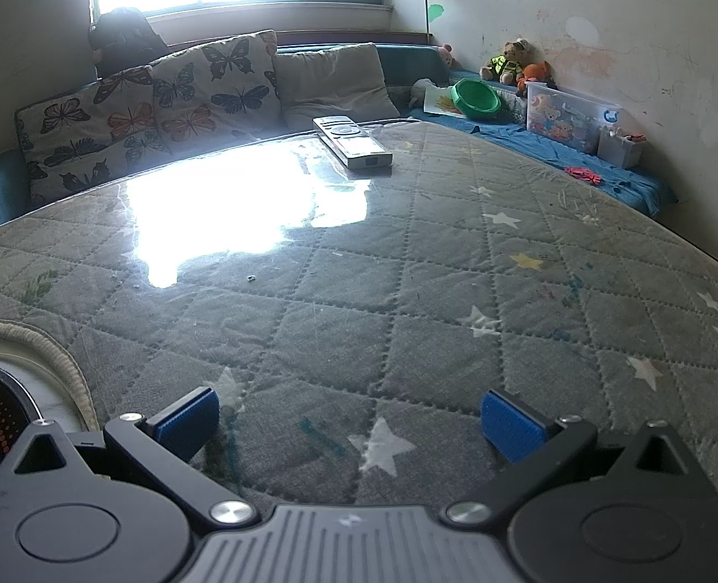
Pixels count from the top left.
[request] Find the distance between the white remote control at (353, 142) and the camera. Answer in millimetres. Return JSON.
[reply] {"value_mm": 404}
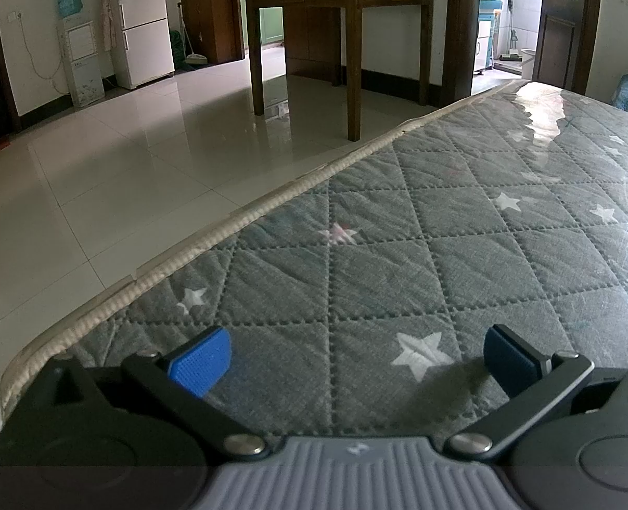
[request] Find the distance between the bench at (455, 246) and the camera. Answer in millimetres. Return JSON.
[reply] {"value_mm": 201}
